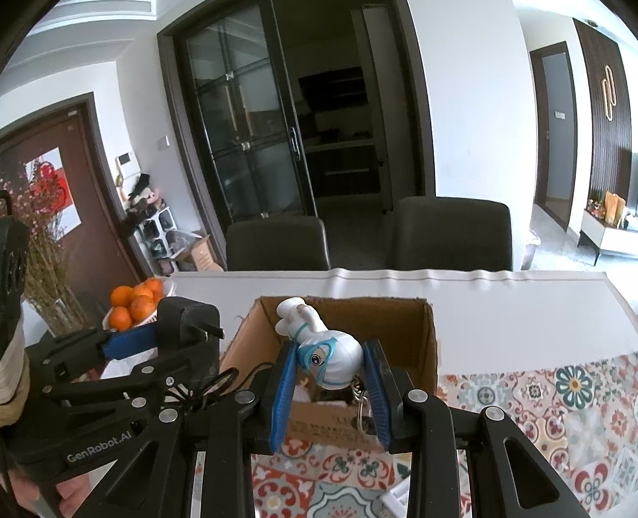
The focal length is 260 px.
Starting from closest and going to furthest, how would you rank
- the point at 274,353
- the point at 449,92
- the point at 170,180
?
the point at 274,353 < the point at 449,92 < the point at 170,180

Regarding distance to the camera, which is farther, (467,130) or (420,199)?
(467,130)

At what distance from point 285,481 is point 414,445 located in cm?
31.3

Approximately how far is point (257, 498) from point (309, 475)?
0.267ft

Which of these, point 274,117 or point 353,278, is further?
point 274,117

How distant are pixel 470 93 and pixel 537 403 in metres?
1.293

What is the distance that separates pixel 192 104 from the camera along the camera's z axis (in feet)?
4.598

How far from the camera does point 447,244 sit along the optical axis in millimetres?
699

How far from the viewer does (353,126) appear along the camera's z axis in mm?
2956

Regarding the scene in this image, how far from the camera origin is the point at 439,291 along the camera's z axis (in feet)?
1.690

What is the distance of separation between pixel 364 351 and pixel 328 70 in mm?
3448

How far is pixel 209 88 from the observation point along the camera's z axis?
133.7 cm

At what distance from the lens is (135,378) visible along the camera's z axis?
8.8 centimetres

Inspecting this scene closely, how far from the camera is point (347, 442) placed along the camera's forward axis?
10.28 inches

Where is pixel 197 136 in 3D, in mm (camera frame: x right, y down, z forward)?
(-838, -862, 1525)

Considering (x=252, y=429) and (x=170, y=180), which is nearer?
(x=252, y=429)

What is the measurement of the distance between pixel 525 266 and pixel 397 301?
1857 mm

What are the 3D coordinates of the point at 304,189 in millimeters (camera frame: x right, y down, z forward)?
(-88, -426, 1553)

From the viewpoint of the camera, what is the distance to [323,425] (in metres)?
0.237

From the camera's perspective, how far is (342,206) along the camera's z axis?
3185 millimetres

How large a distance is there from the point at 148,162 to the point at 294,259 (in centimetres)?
174.6

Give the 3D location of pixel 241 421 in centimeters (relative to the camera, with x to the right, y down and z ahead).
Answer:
(-2.4, 4.7, 6.4)

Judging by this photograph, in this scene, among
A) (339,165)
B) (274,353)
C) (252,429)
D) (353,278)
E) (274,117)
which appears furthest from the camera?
(339,165)
